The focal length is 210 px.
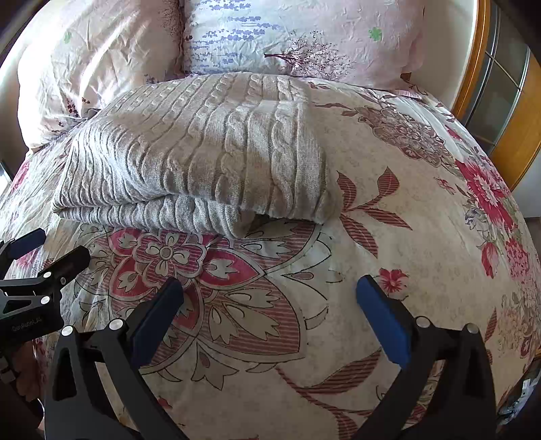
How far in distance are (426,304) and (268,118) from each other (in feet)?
0.480

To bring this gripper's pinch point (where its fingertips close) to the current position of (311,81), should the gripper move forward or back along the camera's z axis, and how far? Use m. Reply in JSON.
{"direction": "forward", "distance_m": 0.117}

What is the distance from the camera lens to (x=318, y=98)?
213mm

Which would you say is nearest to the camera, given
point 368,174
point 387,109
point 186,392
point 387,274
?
point 186,392

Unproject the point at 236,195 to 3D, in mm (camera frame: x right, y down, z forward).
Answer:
(-15, -12, 92)

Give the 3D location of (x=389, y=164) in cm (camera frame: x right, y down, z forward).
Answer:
(10.2, -4.9, 15.2)

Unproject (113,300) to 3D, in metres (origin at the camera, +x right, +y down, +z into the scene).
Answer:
(-0.093, 0.047, 0.091)

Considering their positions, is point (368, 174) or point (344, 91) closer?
point (368, 174)

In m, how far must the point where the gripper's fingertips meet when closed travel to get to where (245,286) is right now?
0.033

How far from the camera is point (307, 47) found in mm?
220

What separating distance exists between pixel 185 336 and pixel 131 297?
0.136 ft

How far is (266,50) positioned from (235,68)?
0.056m

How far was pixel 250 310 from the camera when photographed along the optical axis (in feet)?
0.302

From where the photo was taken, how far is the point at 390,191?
134 mm

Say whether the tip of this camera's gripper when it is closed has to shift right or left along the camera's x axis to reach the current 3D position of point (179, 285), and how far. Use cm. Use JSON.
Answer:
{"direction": "left", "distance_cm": 4.6}

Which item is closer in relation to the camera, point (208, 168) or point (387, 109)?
point (208, 168)

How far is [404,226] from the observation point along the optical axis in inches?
4.59

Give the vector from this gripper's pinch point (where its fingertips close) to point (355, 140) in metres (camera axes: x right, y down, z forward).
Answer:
(0.077, -0.111, 0.040)

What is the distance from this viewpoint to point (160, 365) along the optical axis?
73 millimetres

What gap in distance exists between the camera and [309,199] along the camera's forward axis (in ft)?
0.317

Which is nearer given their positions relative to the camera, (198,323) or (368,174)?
(198,323)

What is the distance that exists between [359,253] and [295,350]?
62mm

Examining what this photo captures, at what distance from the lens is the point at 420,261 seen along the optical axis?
0.337 ft

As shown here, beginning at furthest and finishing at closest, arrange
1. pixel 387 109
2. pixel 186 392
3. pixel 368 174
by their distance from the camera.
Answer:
1. pixel 387 109
2. pixel 368 174
3. pixel 186 392

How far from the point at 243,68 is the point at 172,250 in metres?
0.291

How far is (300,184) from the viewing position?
94 mm

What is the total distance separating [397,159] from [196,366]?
0.690ft
